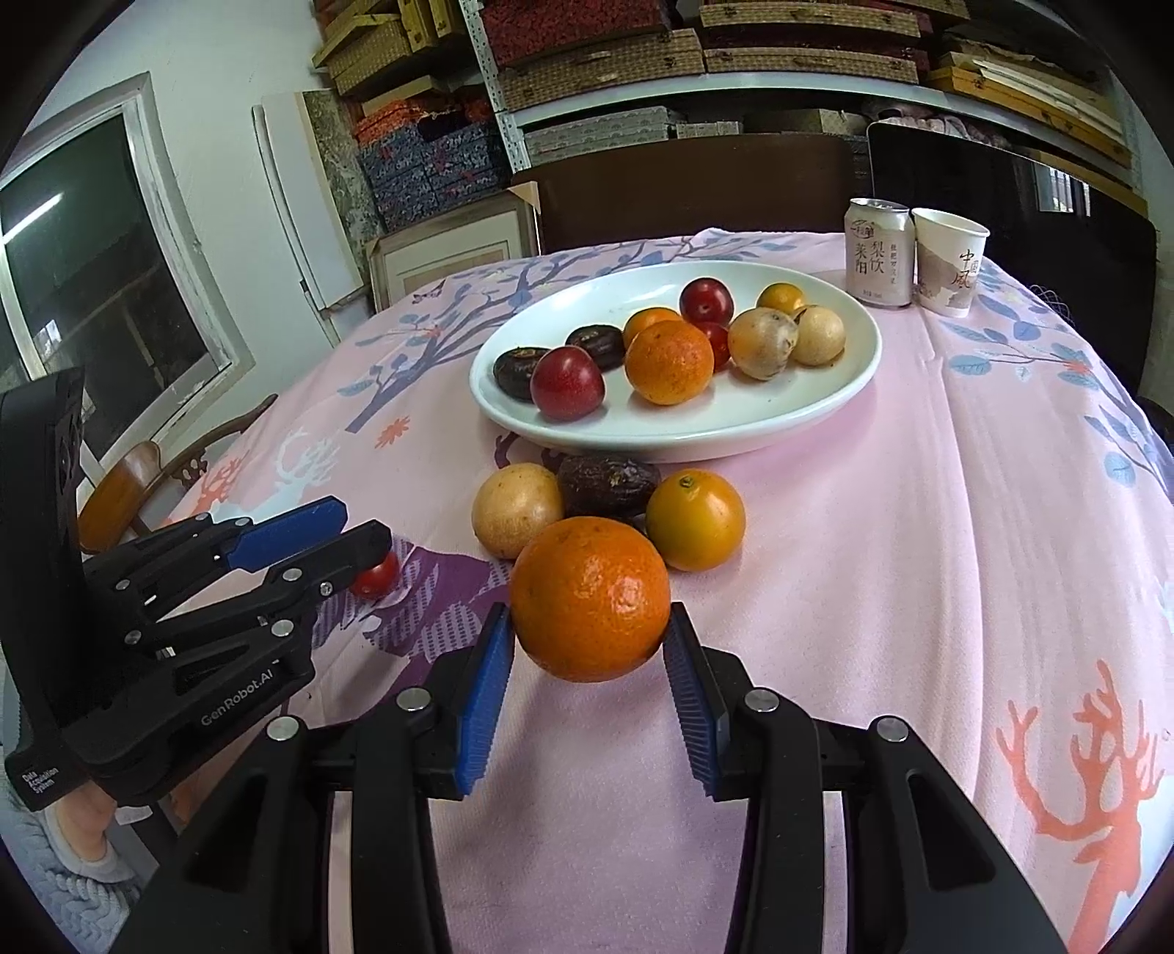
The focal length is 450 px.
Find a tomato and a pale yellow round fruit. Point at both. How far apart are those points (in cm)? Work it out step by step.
Tomato: pixel (376, 581), depth ~ 18.8 cm
Pale yellow round fruit: pixel (519, 501), depth ~ 18.5 cm
Gap across the image ~ 7.8 cm
Depth gap = 18.8 - 18.5 = 0.3 cm
Total distance = sqrt(gap across the image**2 + depth gap**2) = sqrt(7.8**2 + 0.3**2) = 7.8 cm
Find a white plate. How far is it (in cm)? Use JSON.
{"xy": [650, 439], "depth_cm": 17.8}
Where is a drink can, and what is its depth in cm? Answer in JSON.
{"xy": [878, 230], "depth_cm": 25.9}
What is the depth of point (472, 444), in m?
0.27
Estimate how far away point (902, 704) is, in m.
0.11
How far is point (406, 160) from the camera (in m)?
1.10
